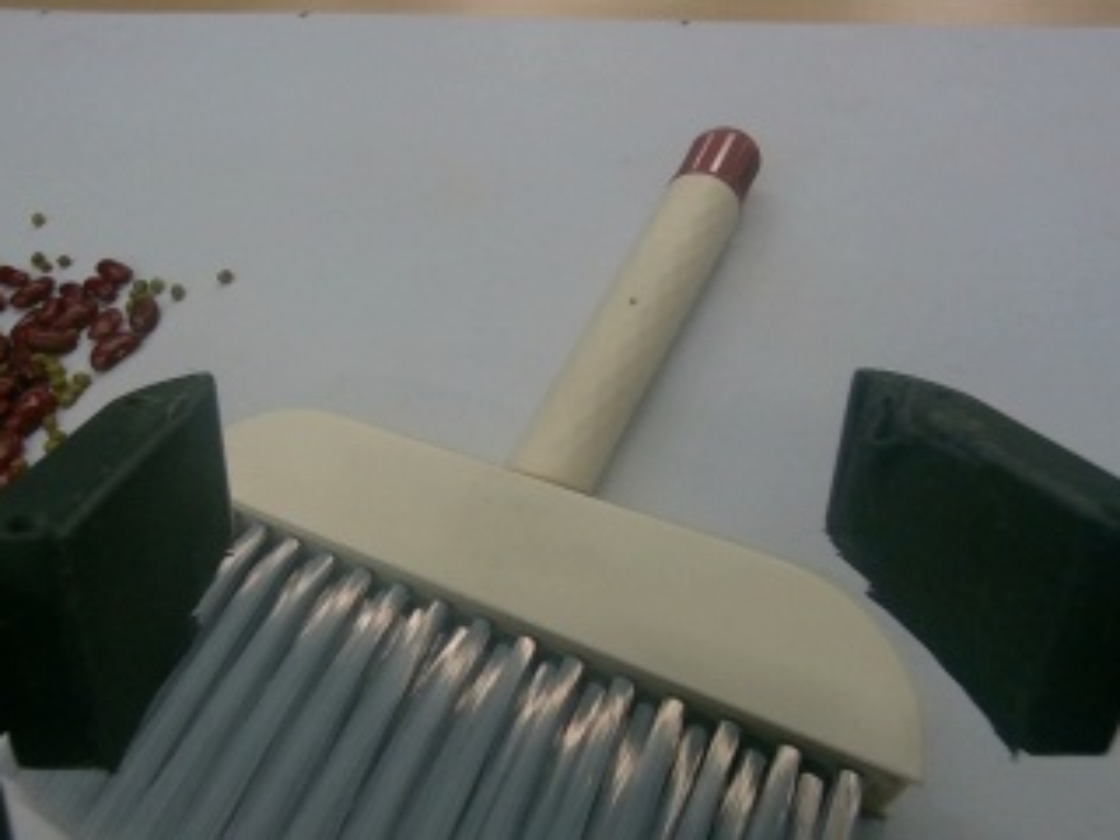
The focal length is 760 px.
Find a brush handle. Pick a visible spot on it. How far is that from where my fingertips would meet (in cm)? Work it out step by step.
Where the fingertips would meet: at (535, 464), depth ≈ 11.2 cm
Brush handle: at (621, 348), depth ≈ 19.1 cm
Forward = object depth − fingertip depth = 19.1 − 11.2 = 7.9 cm
Right of the fingertips ≈ 2.8 cm
Down from the fingertips ≈ -2.4 cm
Straight-line distance = √(forward² + right² + down²) = √(7.9² + 2.8² + (-2.4)²) = 8.7 cm
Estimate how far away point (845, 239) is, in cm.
22.6
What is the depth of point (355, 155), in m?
0.304
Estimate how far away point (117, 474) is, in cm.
7.4
